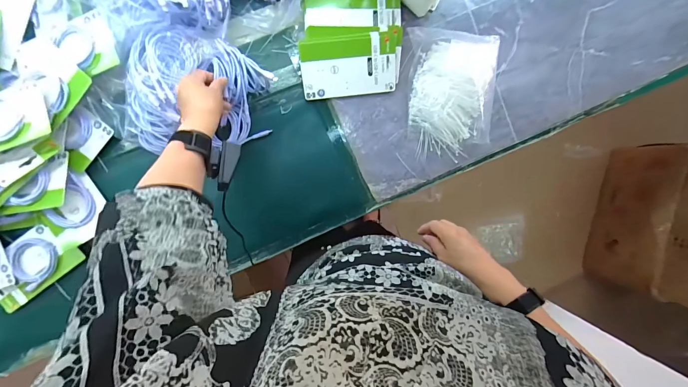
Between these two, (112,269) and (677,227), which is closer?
(112,269)

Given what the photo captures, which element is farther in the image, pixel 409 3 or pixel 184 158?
pixel 409 3

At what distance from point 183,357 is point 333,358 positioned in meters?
0.090

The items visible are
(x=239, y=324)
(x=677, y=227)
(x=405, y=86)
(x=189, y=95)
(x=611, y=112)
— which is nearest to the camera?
(x=239, y=324)

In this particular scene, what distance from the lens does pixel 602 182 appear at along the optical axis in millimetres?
1654

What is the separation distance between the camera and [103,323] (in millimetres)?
195

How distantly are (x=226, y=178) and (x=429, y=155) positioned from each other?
0.415 metres

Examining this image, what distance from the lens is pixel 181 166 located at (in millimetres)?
403

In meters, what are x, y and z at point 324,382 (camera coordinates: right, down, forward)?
(-0.012, 0.115, 0.190)

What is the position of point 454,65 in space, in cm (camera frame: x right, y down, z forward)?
(22.7, -26.4, 64.4)

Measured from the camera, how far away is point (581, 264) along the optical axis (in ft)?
5.635

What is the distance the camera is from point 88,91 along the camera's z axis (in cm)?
55.0

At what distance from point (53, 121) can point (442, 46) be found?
0.714 metres

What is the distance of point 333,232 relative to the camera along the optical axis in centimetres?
125.0

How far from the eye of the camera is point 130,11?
0.511m

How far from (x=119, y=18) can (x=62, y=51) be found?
124 mm

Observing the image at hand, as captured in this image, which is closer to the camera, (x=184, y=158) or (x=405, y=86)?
(x=184, y=158)

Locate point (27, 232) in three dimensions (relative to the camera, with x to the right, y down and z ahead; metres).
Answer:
(-0.589, 0.072, 0.584)

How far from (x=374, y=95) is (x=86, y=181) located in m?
0.584

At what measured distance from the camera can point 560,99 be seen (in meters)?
0.684

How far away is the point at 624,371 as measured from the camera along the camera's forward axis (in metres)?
0.823

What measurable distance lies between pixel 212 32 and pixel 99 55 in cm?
19.1

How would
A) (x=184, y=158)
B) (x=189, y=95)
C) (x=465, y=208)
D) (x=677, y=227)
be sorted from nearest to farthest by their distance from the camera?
(x=184, y=158), (x=189, y=95), (x=677, y=227), (x=465, y=208)
